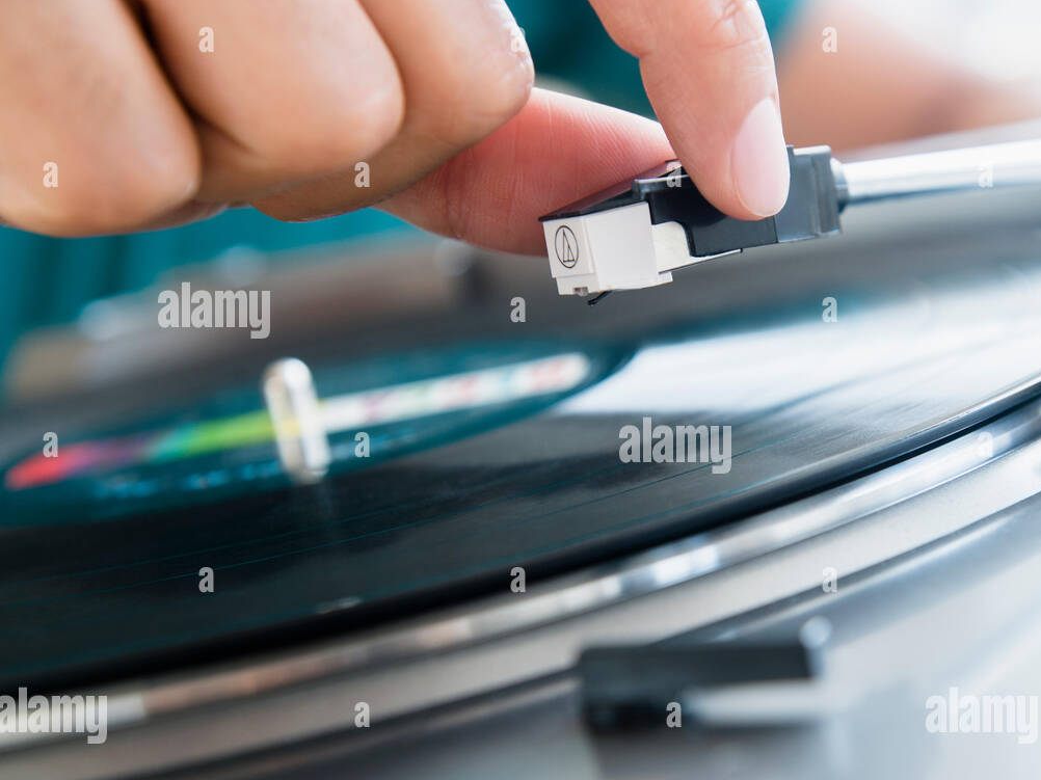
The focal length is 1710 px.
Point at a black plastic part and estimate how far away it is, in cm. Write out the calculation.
Position in the image: (714, 222)
Edge pixels: (540, 216), (837, 203)
Size in the image = sqrt((837 - 540)**2 + (216 - 203)**2) = 297 px
Actual size ~ 3.6 cm
Depth = focal length * actual size / size in the image = 1710 * 3.6 / 297 = 20.7 cm
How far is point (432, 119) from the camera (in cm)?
21.8
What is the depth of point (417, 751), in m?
0.16
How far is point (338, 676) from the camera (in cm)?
16.7
